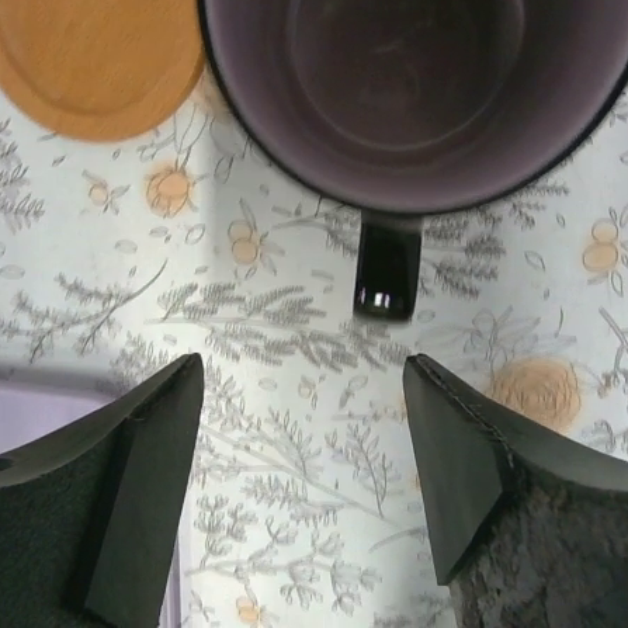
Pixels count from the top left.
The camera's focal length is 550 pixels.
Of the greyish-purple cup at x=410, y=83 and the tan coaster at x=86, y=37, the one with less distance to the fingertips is the greyish-purple cup.
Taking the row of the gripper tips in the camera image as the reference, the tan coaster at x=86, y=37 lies above it.
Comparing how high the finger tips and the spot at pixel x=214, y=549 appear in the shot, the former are higher.
